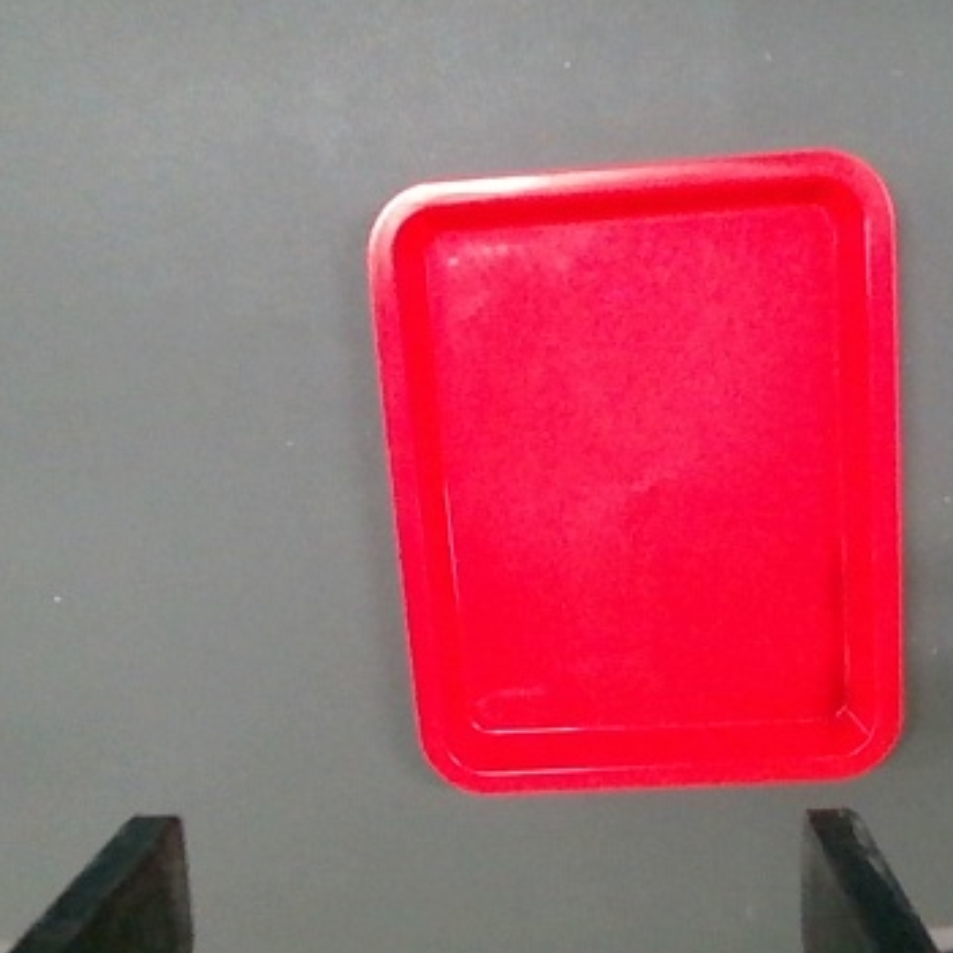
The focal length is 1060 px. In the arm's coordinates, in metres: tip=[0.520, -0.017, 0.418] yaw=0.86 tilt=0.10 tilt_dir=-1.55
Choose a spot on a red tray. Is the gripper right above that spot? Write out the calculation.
Red tray: at (636, 473)
Spot straight below the gripper: (601, 480)
Error right in the image ≈ 0.020 m
Error up in the image ≈ 0.004 m
Image right, in the arm's axes = (cos(yaw), sin(yaw)) = (cos(0.86), sin(0.86)) = (0.652, 0.758)
Image up, in the arm's axes = (-sin(yaw), cos(yaw)) = (-0.758, 0.652)
Move = error right · image right + error up · image up = 0.020 · (0.652, 0.758) + 0.004 · (-0.758, 0.652) = (0.010, 0.018) m
Goal = tip + move = (0.520, -0.017) + (0.010, 0.018) = (0.530, 0.001) m
Distance to move = √(0.010² + 0.018²) = 0.021 m
Lined up (within 0.02 m)? 0.021 ≥ 0.02, so no
